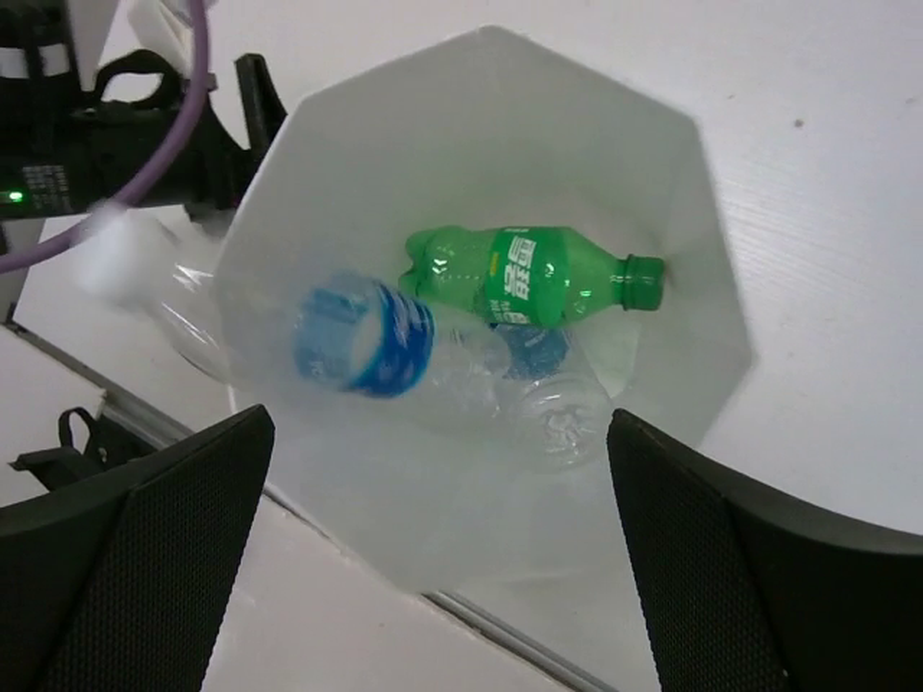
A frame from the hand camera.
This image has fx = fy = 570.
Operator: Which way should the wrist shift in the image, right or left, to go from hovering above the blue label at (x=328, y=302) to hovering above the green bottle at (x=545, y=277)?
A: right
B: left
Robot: A: right
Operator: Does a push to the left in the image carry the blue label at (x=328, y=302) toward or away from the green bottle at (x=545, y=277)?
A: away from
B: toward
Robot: A: away from
